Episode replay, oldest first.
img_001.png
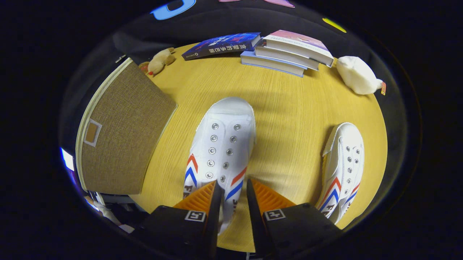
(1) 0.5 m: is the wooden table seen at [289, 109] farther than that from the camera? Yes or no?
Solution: no
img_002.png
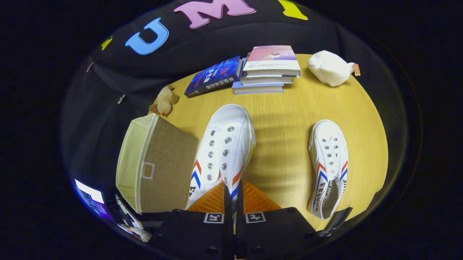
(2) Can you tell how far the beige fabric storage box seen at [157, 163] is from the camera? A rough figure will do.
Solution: roughly 0.22 m
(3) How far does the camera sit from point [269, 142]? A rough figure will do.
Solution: roughly 0.28 m
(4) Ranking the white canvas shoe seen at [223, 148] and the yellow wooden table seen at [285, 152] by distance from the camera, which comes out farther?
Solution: the yellow wooden table
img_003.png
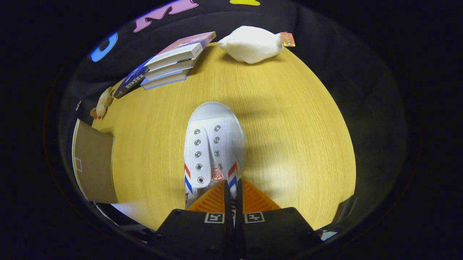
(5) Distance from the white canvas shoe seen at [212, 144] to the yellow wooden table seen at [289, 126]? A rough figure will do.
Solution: roughly 0.13 m
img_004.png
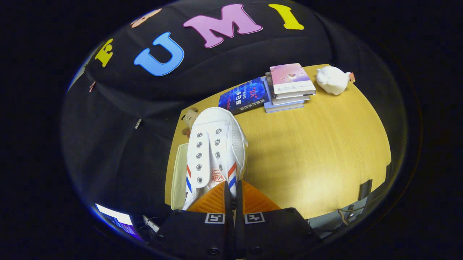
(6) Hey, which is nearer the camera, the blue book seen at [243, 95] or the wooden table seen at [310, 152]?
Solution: the wooden table
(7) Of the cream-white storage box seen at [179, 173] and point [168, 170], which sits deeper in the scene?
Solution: point [168, 170]
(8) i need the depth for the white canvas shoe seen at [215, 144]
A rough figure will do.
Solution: roughly 0.15 m
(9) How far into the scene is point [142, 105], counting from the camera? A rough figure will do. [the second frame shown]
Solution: roughly 0.87 m
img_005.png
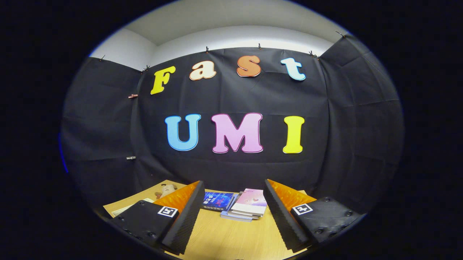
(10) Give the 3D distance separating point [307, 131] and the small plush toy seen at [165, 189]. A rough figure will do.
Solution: roughly 1.15 m
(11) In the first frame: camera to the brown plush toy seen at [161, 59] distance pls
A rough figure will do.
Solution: roughly 0.33 m
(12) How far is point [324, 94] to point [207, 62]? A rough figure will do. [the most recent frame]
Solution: roughly 1.11 m
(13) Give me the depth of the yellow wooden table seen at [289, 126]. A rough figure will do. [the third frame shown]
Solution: roughly 0.19 m
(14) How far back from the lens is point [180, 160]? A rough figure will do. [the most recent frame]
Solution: roughly 0.93 m
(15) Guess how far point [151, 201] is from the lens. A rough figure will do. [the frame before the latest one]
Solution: roughly 0.68 m
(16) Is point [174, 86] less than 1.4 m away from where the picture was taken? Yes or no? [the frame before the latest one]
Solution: yes
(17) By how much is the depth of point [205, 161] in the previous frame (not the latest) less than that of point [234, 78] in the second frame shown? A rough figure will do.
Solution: 0.22 m
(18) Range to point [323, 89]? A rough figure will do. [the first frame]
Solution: roughly 0.21 m
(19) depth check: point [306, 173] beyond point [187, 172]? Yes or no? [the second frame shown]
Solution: no
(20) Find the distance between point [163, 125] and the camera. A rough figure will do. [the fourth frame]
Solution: roughly 1.03 m
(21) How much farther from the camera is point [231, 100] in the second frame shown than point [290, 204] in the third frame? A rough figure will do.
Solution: 0.26 m
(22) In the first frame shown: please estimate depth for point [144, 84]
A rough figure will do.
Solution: roughly 0.14 m
